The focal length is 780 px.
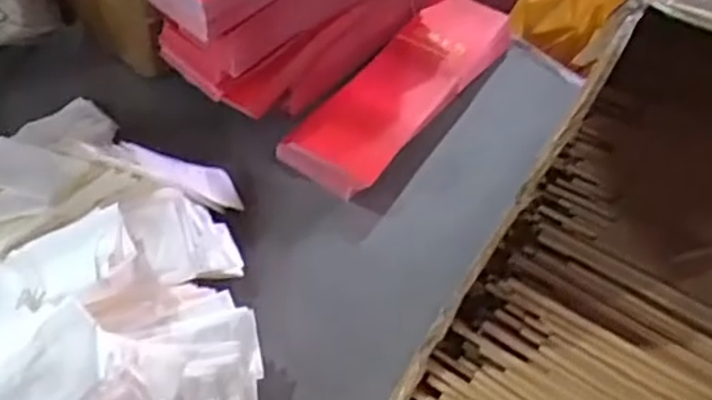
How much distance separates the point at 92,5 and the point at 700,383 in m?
0.560

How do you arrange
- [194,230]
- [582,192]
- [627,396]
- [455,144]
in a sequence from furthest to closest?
1. [455,144]
2. [582,192]
3. [194,230]
4. [627,396]

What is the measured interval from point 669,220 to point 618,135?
0.088 meters

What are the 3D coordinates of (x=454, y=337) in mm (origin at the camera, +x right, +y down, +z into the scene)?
(63, 88, 503)

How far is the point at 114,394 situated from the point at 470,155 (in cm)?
36.3

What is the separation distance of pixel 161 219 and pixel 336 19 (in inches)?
10.27

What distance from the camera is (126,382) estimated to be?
44.2 cm

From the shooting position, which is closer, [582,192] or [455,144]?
[582,192]

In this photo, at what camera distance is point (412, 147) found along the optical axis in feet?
2.227

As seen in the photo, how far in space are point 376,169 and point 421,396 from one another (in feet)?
0.710

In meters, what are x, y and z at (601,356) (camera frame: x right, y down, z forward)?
(0.150, 0.095, 0.485)

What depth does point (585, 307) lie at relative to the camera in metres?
0.515

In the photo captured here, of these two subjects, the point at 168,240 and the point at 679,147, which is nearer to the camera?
the point at 168,240

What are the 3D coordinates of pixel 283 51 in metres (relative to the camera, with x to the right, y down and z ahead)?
(-0.060, -0.122, 0.642)

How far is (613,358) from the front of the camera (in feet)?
1.590

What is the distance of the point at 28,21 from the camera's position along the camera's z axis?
66.2 cm

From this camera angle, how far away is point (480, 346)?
484mm

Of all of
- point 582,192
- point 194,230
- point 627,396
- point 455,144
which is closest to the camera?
point 627,396

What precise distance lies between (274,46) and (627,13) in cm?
27.6

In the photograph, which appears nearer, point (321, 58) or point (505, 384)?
point (505, 384)

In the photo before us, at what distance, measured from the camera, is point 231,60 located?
1.988 ft

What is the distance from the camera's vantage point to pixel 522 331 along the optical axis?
49.3 cm

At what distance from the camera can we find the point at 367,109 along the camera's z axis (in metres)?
0.667
